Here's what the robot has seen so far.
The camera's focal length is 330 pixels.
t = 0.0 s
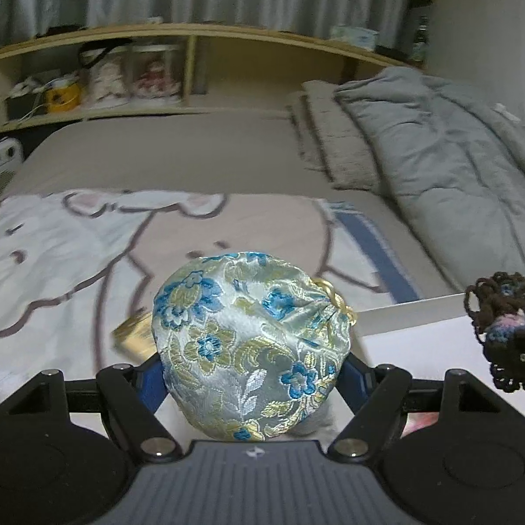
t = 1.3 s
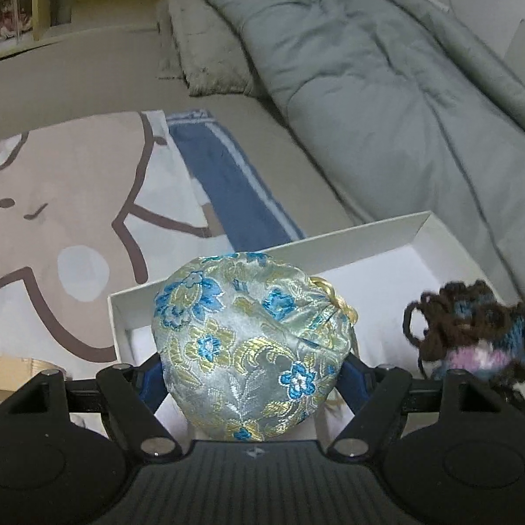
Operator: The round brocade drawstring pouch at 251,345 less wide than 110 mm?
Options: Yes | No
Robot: Yes
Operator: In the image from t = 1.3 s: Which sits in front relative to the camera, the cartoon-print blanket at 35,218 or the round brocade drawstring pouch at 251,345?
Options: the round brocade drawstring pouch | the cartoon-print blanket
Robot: the round brocade drawstring pouch
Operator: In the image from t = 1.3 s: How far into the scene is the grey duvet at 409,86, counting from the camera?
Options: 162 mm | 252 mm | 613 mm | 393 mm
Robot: 393 mm
